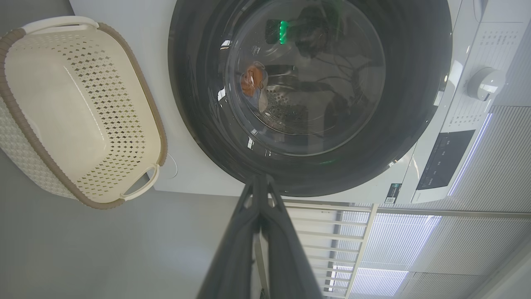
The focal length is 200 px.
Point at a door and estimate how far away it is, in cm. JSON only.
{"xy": [199, 124], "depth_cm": 37.7}
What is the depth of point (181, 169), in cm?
50.6
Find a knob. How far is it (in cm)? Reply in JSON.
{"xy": [483, 82], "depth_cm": 31.8}
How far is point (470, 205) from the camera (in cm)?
63.2
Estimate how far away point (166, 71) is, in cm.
38.0
